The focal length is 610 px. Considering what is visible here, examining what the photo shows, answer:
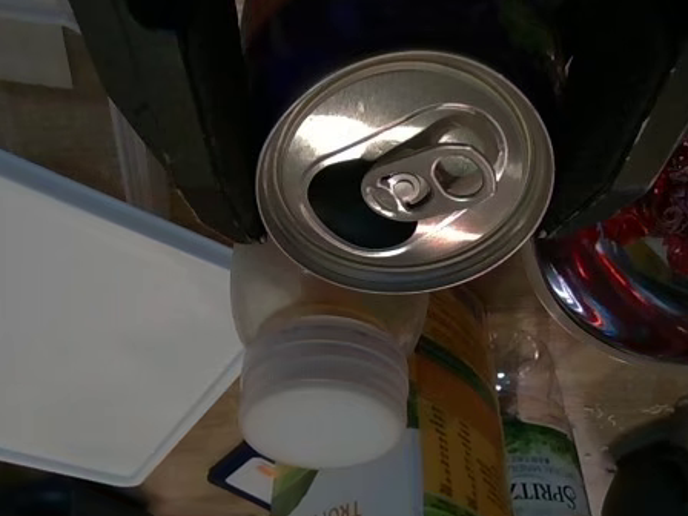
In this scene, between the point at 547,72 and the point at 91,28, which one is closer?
the point at 91,28

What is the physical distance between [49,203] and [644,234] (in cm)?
20.3

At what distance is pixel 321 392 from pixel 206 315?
0.403 feet

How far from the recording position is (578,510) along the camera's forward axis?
0.271 m

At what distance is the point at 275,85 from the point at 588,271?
0.167m

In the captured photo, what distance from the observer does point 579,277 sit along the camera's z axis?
216 millimetres

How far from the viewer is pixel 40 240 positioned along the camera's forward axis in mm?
217

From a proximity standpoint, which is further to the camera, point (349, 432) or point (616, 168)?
point (349, 432)

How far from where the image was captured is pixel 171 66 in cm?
6.6

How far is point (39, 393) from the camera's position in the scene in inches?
11.45

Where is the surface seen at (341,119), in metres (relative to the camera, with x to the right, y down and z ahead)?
(0.000, -0.018, 0.082)

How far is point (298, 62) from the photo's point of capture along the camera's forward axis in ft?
0.267

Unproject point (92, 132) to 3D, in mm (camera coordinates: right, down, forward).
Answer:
(-99, -49, 241)

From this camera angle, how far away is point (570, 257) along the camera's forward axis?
21.3 cm

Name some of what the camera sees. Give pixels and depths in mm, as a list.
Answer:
- opened dark drink can (403, 171): 86 mm

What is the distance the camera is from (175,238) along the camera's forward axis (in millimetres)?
220

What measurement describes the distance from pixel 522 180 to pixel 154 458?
1.055 ft

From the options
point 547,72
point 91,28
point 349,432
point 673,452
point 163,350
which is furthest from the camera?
point 673,452
